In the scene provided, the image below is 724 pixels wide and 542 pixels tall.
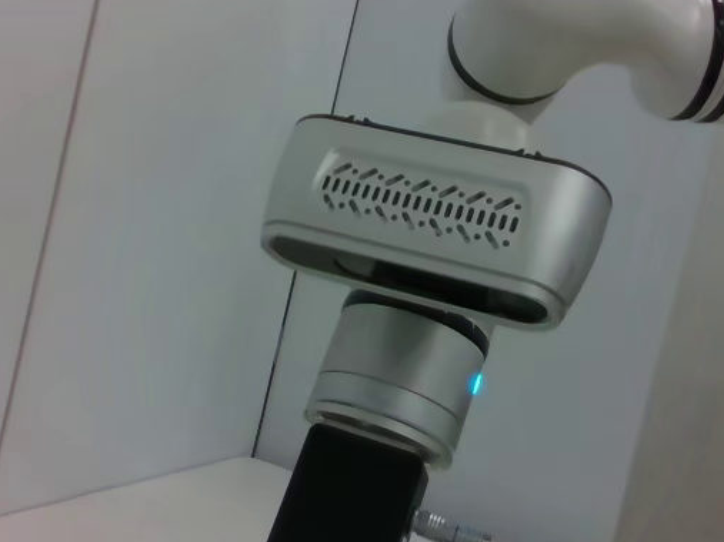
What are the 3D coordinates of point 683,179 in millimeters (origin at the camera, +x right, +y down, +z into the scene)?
(336, -96, 929)

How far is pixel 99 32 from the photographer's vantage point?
621 millimetres

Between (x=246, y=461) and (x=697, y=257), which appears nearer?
(x=246, y=461)

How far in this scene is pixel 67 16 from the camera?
59.1 cm

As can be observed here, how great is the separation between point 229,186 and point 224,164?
2.3cm

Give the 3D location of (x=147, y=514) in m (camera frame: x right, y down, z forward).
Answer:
(-0.173, 0.197, 0.696)

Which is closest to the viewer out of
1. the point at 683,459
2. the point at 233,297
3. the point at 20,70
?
the point at 20,70

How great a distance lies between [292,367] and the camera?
0.983 meters

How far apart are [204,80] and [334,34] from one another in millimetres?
260

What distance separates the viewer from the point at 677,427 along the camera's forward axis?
1.737 meters

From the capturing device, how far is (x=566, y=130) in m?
0.954

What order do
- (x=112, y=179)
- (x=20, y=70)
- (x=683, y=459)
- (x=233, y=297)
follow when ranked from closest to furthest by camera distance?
(x=20, y=70) → (x=112, y=179) → (x=233, y=297) → (x=683, y=459)

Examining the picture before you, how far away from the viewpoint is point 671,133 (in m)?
0.934

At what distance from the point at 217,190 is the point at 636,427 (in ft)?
1.612

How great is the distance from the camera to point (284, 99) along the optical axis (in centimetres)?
89.6

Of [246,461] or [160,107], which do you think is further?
[246,461]

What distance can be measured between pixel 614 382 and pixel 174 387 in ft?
1.488

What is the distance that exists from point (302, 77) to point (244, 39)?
128 mm

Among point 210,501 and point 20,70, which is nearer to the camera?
point 20,70

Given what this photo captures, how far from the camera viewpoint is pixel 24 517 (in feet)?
2.073

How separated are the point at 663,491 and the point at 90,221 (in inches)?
56.01

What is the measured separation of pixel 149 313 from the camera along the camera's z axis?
74.5cm

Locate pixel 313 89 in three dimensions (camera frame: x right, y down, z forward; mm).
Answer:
(-53, -198, 951)
